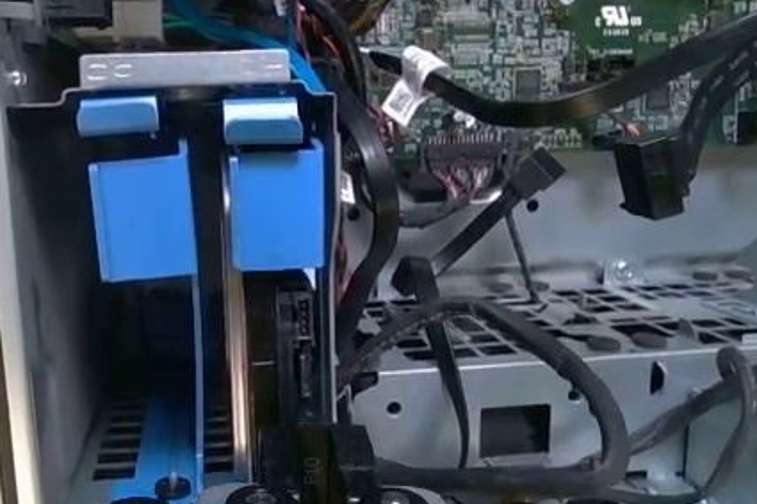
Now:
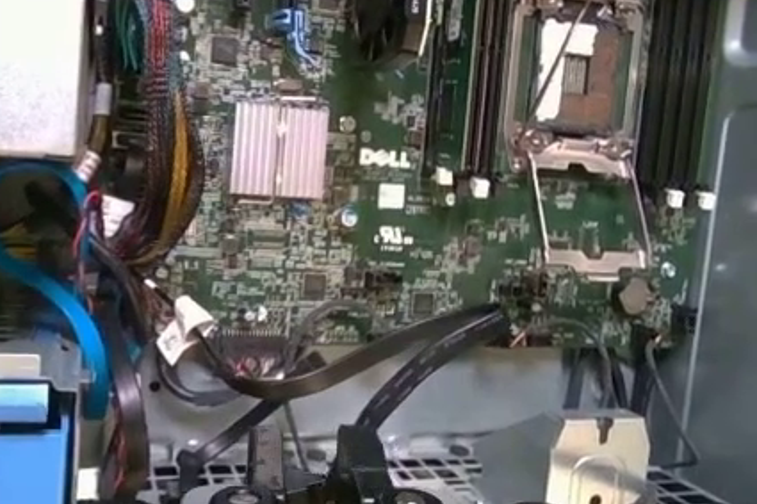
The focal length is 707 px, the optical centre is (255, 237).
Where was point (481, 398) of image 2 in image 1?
[728, 213]
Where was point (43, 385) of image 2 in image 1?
[291, 96]
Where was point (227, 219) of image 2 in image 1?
[423, 11]
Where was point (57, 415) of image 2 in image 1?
[309, 134]
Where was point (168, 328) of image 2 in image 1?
[394, 89]
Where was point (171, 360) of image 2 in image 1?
[406, 119]
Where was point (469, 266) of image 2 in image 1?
hidden
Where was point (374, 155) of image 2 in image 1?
out of view
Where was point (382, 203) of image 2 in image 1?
out of view
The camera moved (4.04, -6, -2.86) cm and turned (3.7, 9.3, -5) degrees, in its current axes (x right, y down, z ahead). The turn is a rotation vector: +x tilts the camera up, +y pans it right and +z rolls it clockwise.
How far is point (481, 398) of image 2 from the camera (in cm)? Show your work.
Match in image 1: (728, 213)
Lens distortion: small
With the camera's turn undone = (728, 213) rotated by (-3.7, -9.3, 5) degrees = (576, 292)
Disparity in y = 292 - 398 = -106 px
Pixels from centre = 292 - 237 = 55 px
Depth = (focal length * move down - pixels from centre * move ahead) / disparity = (707 * (-6) - 55 * (-2.86)) / (-106) = (-4242 - (-157.3)) / (-106) = -4084.7 / (-106) = 38.5 cm
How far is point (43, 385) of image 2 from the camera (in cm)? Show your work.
Match in image 1: (291, 96)
Lens distortion: small
With the camera's turn undone = (291, 96) rotated by (-3.7, -9.3, 5) degrees = (186, 141)
Disparity in y = 141 - 385 = -244 px
Pixels from centre = 141 - 237 = -96 px
Depth = (focal length * move down - pixels from centre * move ahead) / disparity = (707 * (-6) - (-96) * (-2.86)) / (-244) = (-4242 - 274.56) / (-244) = -4516.56 / (-244) = 18.5 cm
